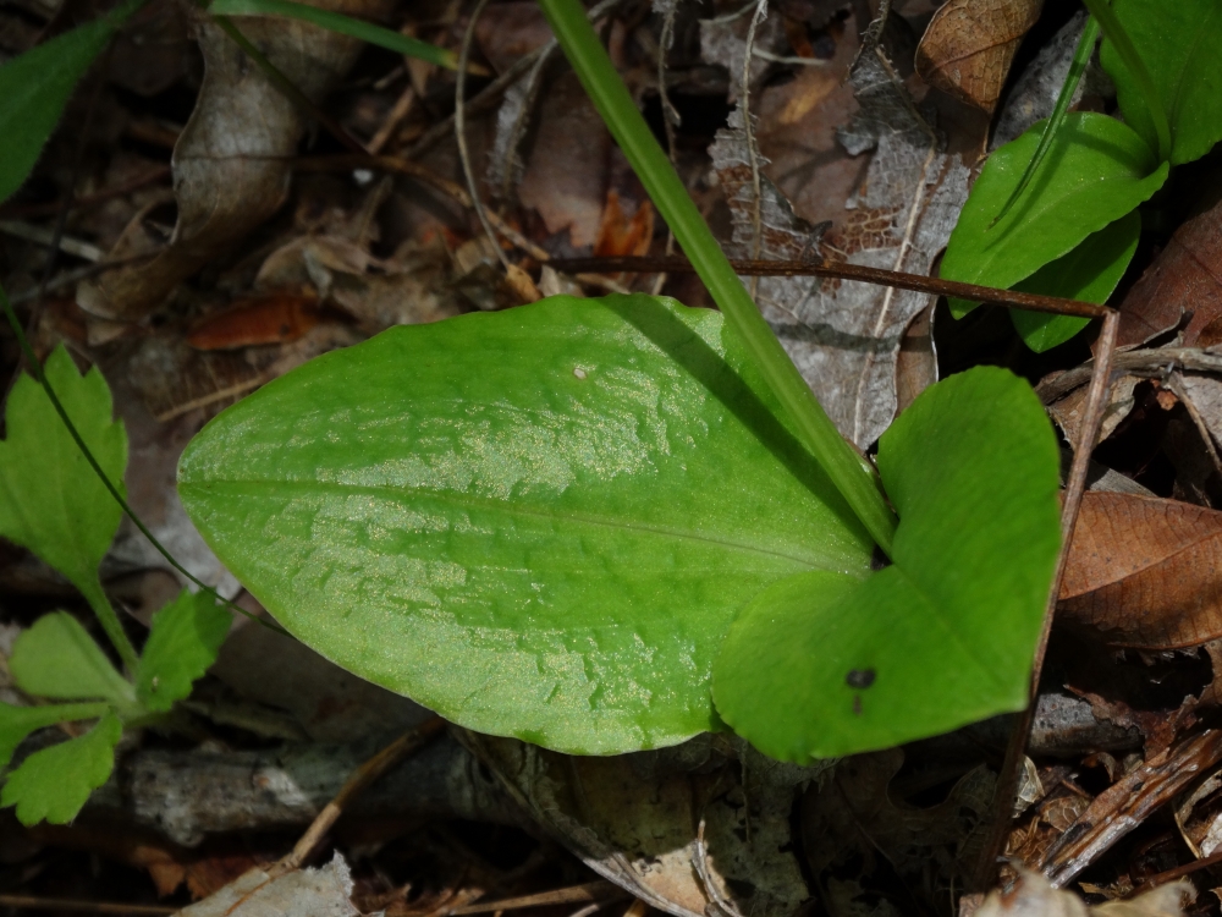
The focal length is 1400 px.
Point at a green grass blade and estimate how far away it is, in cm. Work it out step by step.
Location: (1057, 111)
Edges: (991, 226), (1096, 21)
Size in the image = √((1096 − 991)² + (226 − 21)²) = 230 px
True size ≈ 2.6 cm
Distance from the camera = focal length × true size ÷ size in the image = 1400 × 2.6 ÷ 230 = 15.8 cm
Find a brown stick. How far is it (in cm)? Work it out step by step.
Location: (1066, 537)
Edges: (983, 889), (1115, 312)
Size in the image = √((1115 − 983)² + (889 − 312)²) = 592 px
True size ≈ 6.1 cm
Distance from the camera = focal length × true size ÷ size in the image = 1400 × 6.1 ÷ 592 = 14.4 cm
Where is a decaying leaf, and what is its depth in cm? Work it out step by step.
Location: (870, 237)
Edges: (841, 432), (881, 21)
Size in the image = √((881 − 841)² + (432 − 21)²) = 413 px
True size ≈ 5.4 cm
Distance from the camera = focal length × true size ÷ size in the image = 1400 × 5.4 ÷ 413 = 18.3 cm
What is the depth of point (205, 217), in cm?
21.6
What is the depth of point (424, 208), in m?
0.224
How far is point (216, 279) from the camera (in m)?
0.225
